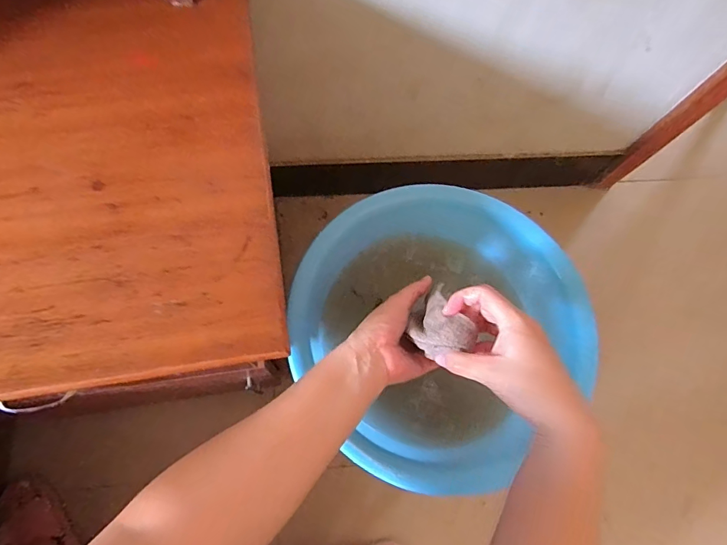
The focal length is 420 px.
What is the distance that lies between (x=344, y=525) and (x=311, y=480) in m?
0.564

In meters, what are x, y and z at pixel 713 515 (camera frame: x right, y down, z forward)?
(0.774, 0.539, 0.979)

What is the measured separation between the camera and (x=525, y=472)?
338 millimetres

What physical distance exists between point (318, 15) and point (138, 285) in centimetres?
50.2

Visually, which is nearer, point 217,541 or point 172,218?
point 217,541

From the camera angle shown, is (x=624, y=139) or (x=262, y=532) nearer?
(x=262, y=532)

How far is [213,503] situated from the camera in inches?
10.55

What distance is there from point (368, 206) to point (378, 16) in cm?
31.1

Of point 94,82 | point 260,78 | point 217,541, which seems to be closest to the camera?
point 217,541

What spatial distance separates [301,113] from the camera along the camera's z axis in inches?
28.80

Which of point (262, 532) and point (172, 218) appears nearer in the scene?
point (262, 532)

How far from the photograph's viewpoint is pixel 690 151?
42.60 inches

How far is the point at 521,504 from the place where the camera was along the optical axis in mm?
331

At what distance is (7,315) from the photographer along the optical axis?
1.033 feet

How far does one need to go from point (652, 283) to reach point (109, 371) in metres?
1.147

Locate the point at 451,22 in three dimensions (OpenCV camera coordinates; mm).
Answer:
(130, -375, 636)

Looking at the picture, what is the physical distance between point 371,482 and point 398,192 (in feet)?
1.902

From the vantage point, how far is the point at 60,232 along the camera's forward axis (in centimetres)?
34.0

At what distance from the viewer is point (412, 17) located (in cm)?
62.9

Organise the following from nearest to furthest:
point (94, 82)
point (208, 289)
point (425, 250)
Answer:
1. point (208, 289)
2. point (94, 82)
3. point (425, 250)

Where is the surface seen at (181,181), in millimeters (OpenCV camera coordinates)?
(-166, -83, 373)

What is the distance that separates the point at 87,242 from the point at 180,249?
78 mm

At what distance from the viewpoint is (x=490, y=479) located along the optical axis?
16.24 inches
